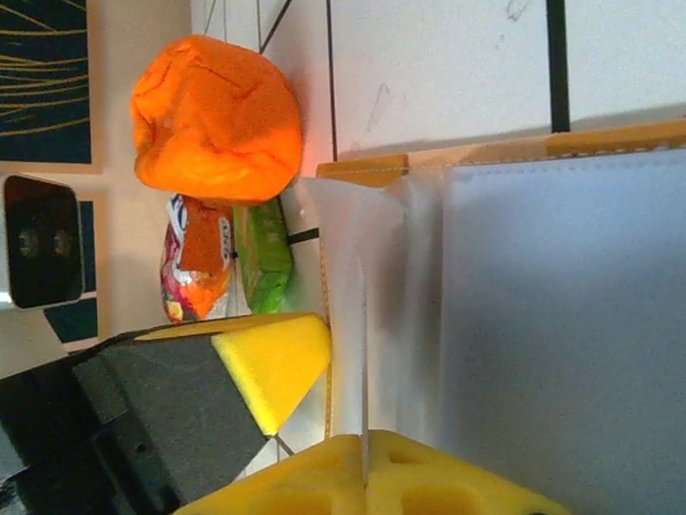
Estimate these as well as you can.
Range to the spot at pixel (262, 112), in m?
About 0.183 metres
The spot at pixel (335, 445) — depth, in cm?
About 8.3 centimetres
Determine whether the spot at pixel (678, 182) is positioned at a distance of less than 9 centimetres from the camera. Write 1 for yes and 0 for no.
1
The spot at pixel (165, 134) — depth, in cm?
About 19.8 centimetres
